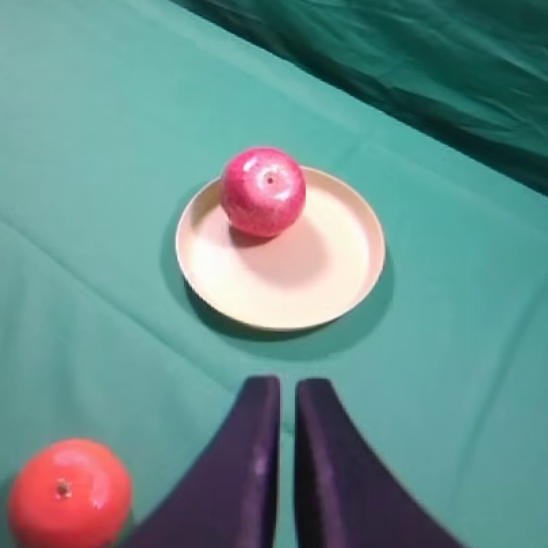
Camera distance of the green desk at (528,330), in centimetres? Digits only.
56.2

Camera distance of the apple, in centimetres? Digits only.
54.3

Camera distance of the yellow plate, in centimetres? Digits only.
57.6

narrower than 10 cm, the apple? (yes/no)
yes

